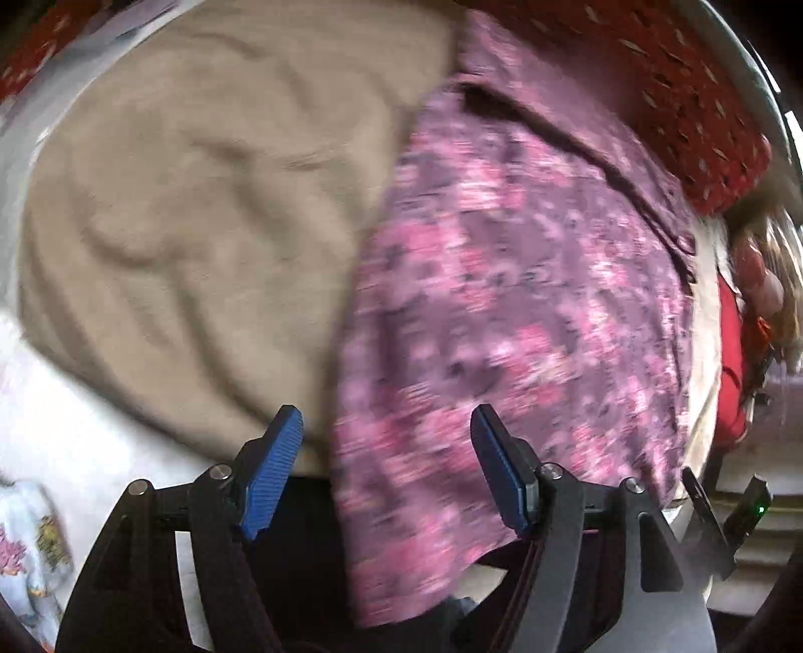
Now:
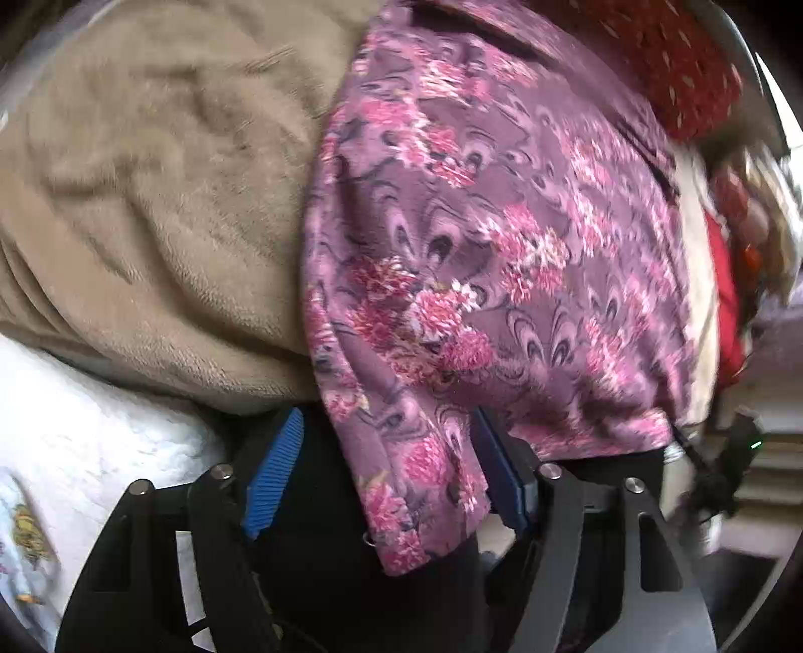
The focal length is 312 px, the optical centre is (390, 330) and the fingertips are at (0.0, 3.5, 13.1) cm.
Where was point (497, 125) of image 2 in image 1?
[526, 239]
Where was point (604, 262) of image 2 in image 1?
[605, 370]
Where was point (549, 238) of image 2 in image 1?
[554, 356]
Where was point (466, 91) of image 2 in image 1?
[501, 199]
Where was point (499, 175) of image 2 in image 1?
[519, 296]
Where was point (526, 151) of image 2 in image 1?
[549, 266]
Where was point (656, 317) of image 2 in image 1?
[650, 412]
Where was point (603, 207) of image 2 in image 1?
[615, 312]
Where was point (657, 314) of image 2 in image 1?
[651, 409]
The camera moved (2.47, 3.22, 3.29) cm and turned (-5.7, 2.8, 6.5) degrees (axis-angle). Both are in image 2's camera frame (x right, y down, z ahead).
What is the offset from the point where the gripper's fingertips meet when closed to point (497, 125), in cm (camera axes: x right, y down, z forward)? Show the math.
In image 1: (526, 239)
Lens distortion: too large to triangulate
Estimated depth ≈ 15.0 cm
Right of the camera ≈ 6.5 cm
Down from the camera ≈ -12.3 cm
From the fingertips = (right, down, depth) - fingertips = (6.5, -12.3, 15.0) - (0.0, 3.5, 13.1) = (6.5, -15.8, 1.9) cm
If I closed now, would that point be between the fingertips? no
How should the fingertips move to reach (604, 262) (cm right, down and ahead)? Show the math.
In image 1: (605, 370)
Lens distortion: too large to triangulate
Estimated depth ≈ 16.9 cm
Right of the camera ≈ 14.4 cm
Down from the camera ≈ -4.6 cm
From the fingertips = (right, down, depth) - fingertips = (14.4, -4.6, 16.9) - (0.0, 3.5, 13.1) = (14.4, -8.1, 3.8) cm
If I closed now, would that point be between the fingertips? no
